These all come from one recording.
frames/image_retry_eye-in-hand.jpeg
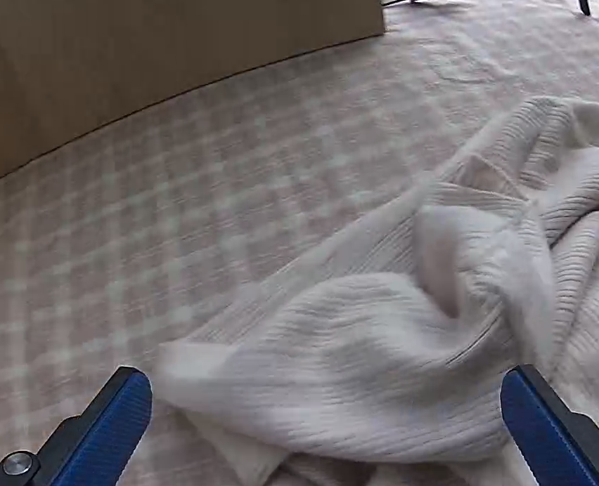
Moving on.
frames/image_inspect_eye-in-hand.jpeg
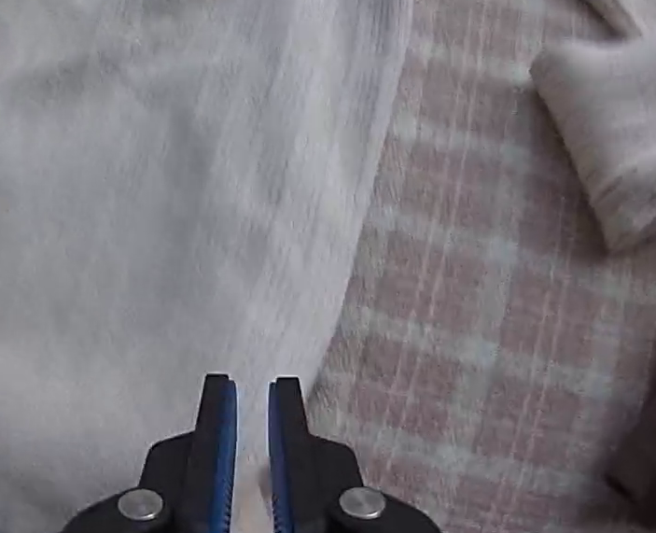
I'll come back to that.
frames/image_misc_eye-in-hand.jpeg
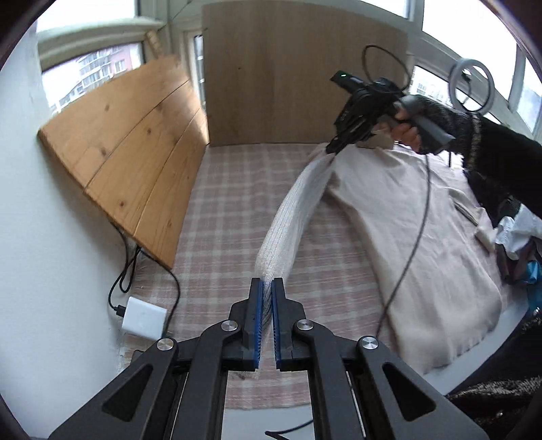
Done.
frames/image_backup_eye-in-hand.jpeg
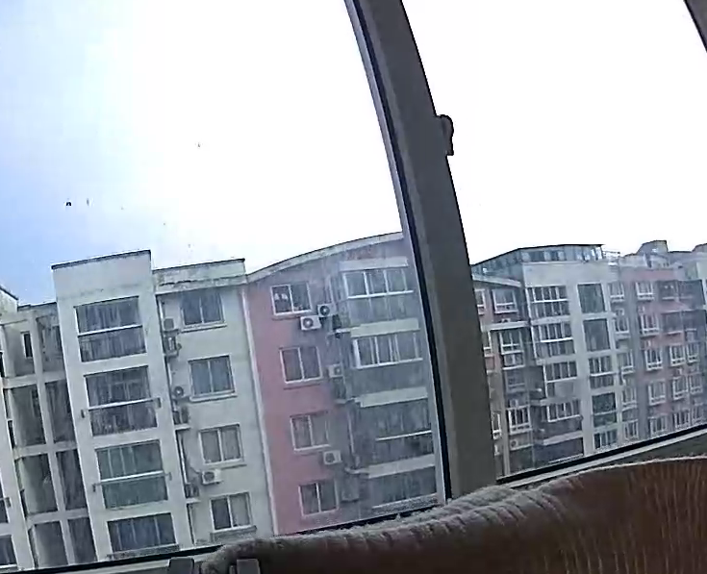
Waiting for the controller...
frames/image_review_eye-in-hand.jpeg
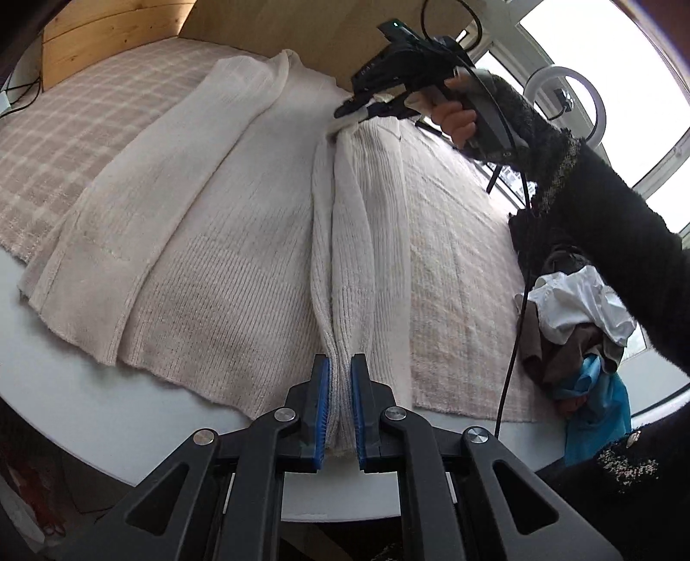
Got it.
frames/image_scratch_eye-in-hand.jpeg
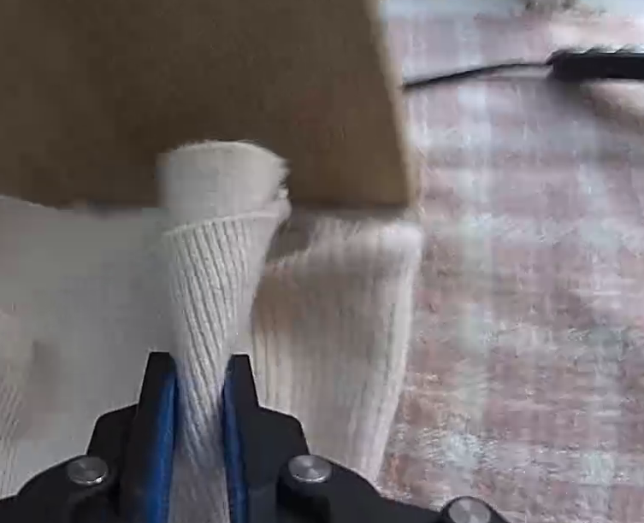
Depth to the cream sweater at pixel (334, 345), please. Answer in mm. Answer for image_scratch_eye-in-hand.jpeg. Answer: 154 mm
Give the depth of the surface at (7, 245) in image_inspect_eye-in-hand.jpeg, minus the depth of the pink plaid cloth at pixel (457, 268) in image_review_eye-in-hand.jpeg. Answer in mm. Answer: -51 mm
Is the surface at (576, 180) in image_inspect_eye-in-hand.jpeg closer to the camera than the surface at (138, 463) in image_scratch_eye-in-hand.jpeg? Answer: nope
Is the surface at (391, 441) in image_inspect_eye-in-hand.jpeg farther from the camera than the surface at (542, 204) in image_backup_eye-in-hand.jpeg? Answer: nope
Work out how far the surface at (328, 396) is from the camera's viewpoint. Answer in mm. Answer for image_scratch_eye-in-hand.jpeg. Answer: 149 mm
